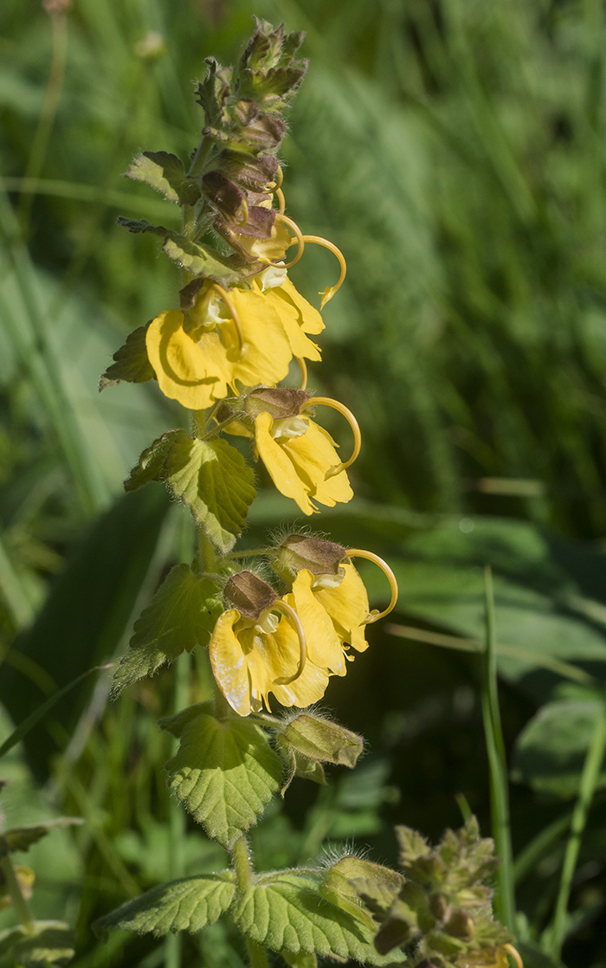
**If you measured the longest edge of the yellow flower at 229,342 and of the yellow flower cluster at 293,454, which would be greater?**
The yellow flower cluster.

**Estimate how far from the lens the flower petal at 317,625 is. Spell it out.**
Sixteen centimetres.

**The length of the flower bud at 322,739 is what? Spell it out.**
One centimetre.

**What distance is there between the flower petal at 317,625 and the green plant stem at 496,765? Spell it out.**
Five centimetres.

